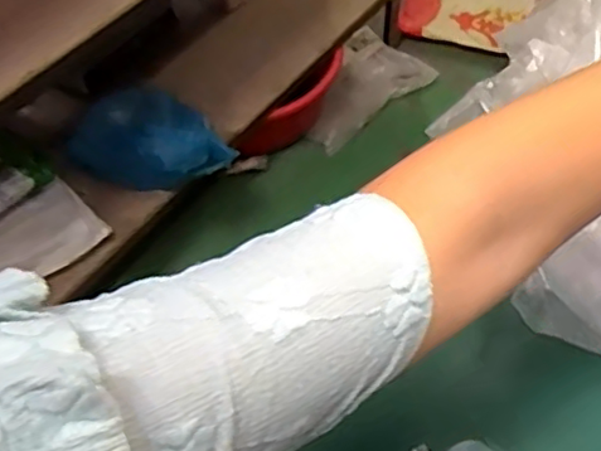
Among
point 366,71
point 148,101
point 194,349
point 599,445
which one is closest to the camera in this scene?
point 194,349

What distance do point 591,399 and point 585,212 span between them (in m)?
0.274

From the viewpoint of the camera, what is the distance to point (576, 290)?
0.553 metres

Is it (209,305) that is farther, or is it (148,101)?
(148,101)

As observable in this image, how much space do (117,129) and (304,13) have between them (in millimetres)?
492

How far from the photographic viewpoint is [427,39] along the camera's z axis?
1.807 meters

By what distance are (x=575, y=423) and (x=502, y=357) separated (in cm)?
7.2

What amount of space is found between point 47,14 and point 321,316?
0.917m

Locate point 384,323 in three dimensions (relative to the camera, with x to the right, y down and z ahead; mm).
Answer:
(31, 36, 269)

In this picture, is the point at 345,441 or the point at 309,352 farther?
the point at 345,441

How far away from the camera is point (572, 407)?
553 mm

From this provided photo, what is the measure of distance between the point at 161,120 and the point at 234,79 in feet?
1.083

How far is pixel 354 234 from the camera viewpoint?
280 mm

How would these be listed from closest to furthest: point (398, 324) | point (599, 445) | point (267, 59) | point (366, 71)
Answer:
point (398, 324)
point (599, 445)
point (267, 59)
point (366, 71)

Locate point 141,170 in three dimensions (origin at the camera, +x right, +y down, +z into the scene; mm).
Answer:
(-269, -93, 1271)

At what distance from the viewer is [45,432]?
197 mm

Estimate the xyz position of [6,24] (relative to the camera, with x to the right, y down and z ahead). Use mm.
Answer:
(-396, -271, 1018)

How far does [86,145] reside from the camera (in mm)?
1324

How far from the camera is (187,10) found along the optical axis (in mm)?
1572

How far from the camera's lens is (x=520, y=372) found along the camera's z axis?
56.3 centimetres

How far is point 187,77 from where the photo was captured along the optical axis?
1.538m
